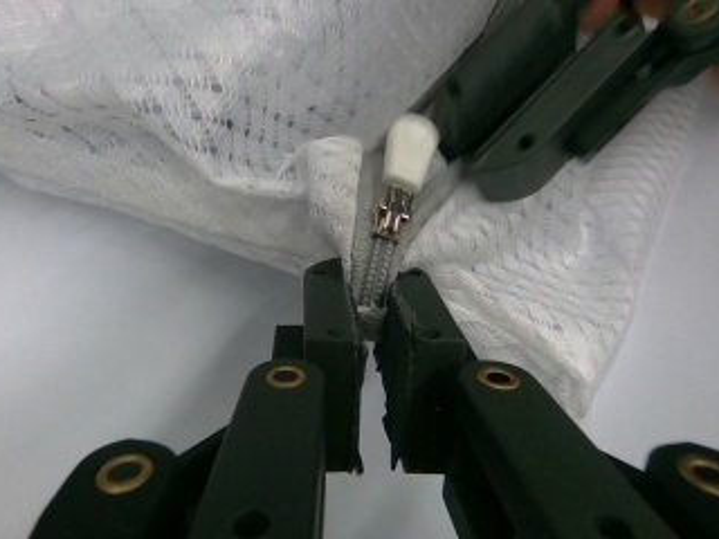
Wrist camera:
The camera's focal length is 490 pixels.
**Along the viewing direction, how far away is pixel (126, 378)? (in millimetres)**
121 millimetres.

**What's the distance from my viewpoint to pixel (165, 430)? (in millimetres)**
116 millimetres.

**Roughly how far is pixel (486, 221) from pixel (326, 373) in the actual scene? (in millimetres)**
52 millimetres.

**From where this photo was taken, how far away is pixel (486, 221)? (in millimetres)**
106 millimetres.

**Give the depth of pixel (234, 241) relative to the camera. (in millimetres)**
119 millimetres.

**i need the depth for pixel (201, 398)
(in millimetres)**
121 millimetres.

**the depth at pixel (326, 373)? (in millimetres)**
74 millimetres.

